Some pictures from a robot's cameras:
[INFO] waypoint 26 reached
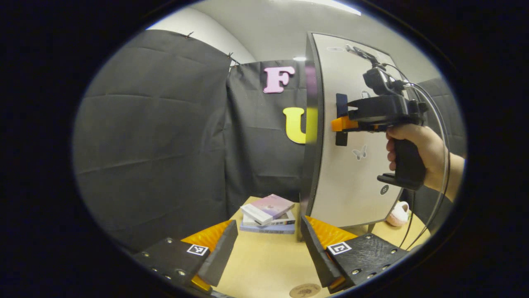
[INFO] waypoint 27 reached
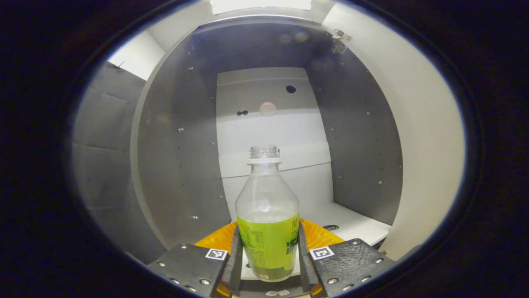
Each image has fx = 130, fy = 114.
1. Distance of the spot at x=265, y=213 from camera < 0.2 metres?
yep
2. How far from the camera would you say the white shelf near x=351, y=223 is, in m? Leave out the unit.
0.233
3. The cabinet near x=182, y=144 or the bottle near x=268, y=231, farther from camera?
cabinet
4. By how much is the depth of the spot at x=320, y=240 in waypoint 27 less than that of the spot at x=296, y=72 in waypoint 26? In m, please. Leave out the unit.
0.900
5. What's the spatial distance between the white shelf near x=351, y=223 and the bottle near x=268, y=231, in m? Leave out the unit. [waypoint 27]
0.294
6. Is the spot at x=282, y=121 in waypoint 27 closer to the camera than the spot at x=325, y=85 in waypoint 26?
nope
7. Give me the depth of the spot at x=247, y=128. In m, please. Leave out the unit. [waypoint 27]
0.424
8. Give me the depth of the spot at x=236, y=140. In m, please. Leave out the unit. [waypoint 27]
0.417
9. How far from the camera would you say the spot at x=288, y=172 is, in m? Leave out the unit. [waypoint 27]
0.416
